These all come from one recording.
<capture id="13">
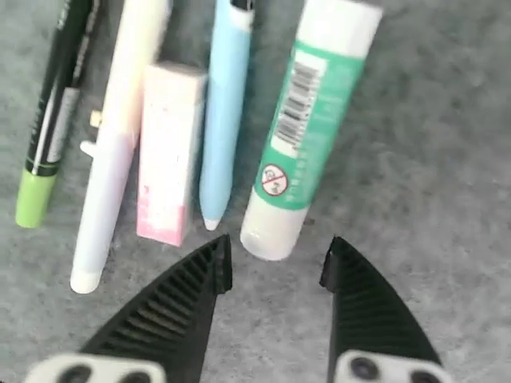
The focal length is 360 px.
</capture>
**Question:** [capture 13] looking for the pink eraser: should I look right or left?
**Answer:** Left

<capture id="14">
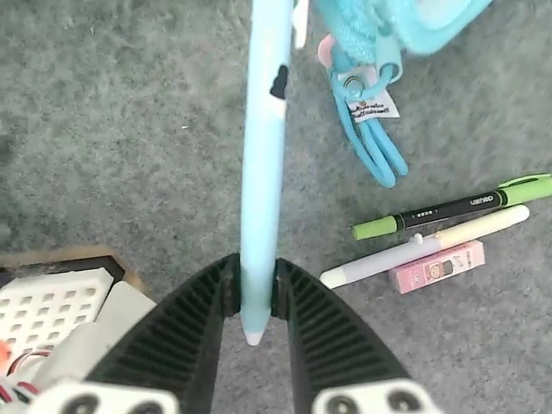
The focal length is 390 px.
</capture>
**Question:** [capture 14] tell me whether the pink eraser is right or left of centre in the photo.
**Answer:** Right

